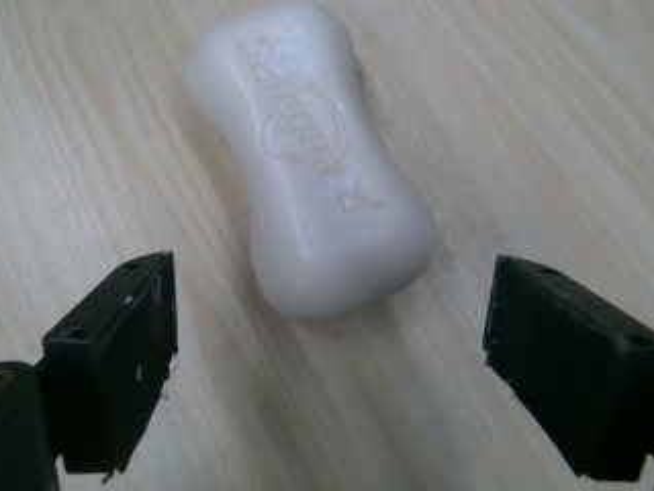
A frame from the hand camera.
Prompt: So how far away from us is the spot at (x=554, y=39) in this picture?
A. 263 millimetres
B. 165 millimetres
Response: B

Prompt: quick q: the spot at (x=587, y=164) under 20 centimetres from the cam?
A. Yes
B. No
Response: A

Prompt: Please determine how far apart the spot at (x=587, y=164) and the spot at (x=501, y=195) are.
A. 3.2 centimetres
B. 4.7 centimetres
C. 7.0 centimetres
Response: A

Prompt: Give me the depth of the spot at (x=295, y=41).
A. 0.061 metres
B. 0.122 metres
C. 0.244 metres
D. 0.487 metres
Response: B

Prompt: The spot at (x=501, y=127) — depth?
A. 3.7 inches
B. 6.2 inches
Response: B

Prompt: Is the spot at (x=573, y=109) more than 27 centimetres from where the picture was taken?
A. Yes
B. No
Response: B

